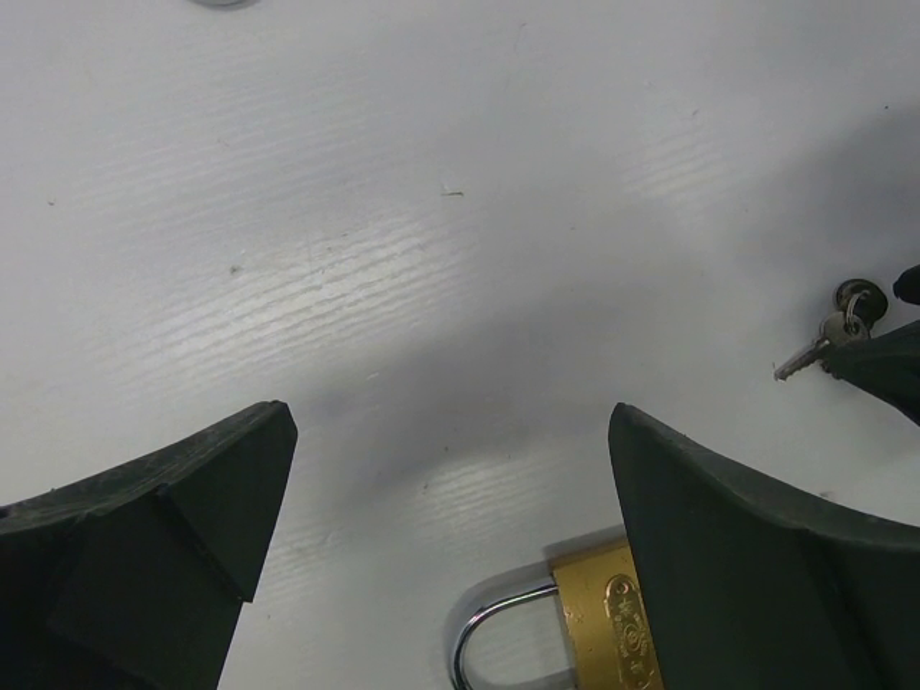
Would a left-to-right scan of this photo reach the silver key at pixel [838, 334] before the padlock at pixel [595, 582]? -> no
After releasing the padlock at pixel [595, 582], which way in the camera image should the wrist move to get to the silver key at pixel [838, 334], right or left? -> right
